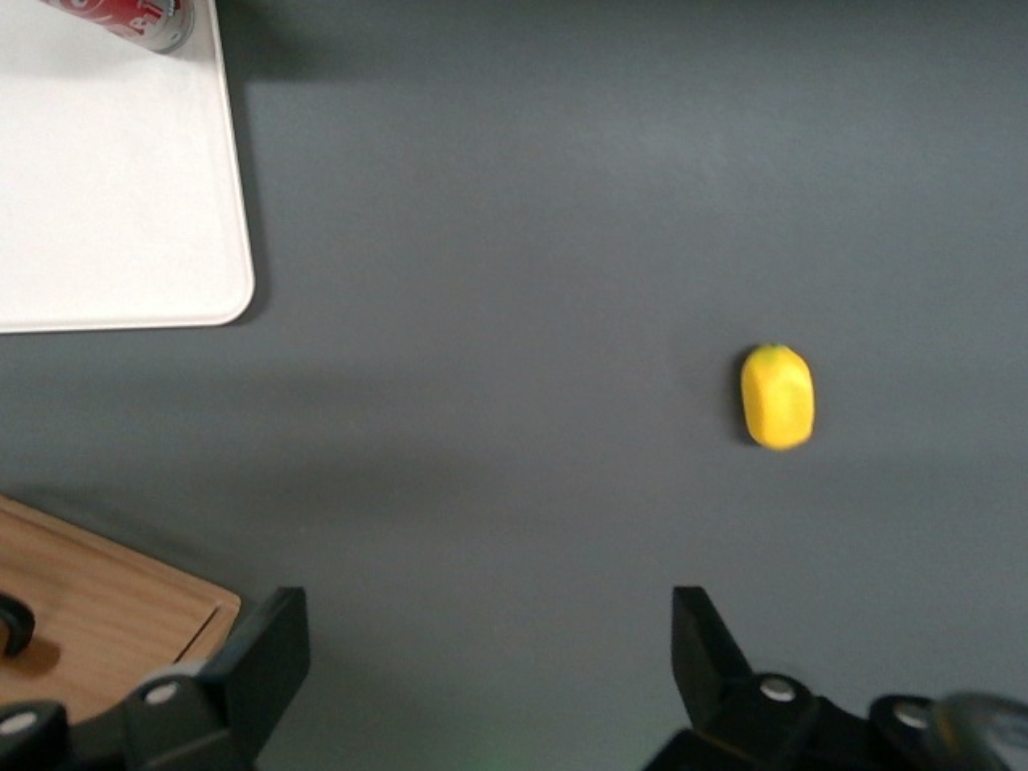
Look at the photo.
**Question:** Determine the length of the yellow lemon-like ball.
**Answer:** About 8.0 cm.

**Question:** Depth estimate for the tray, please.
**Answer:** Around 43.6 cm.

**Question:** Checking: how far is the yellow lemon-like ball at (778, 397) from the oak two-drawer cabinet at (97, 603)?
**Answer:** 51.9 cm

